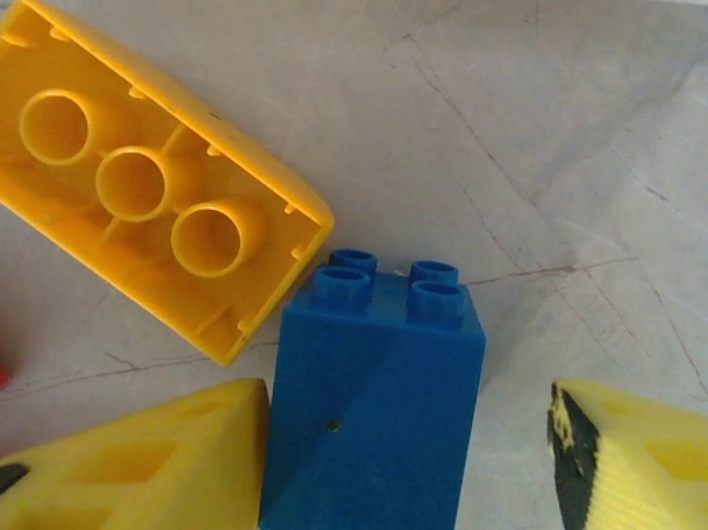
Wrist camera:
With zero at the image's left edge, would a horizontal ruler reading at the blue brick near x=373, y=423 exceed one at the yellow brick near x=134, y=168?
Yes
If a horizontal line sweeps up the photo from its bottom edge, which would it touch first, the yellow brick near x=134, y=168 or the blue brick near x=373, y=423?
The blue brick
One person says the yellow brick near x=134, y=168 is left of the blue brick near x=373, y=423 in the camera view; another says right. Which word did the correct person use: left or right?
Left
